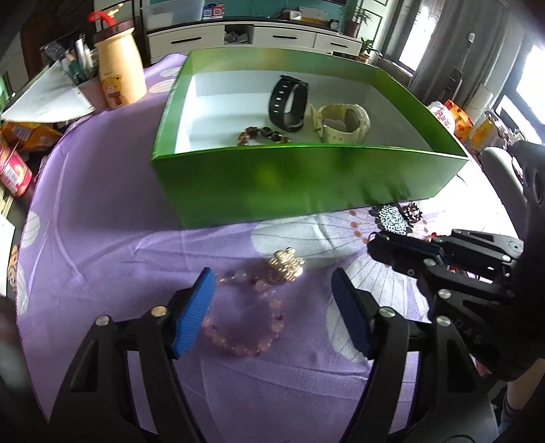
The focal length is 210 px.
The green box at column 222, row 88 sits 24 cm from the camera.
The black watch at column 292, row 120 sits 22 cm from the camera.
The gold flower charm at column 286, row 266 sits 13 cm from the camera.
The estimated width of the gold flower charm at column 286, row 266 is 2 cm.
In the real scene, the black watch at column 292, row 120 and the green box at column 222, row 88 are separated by 11 cm, point to point.
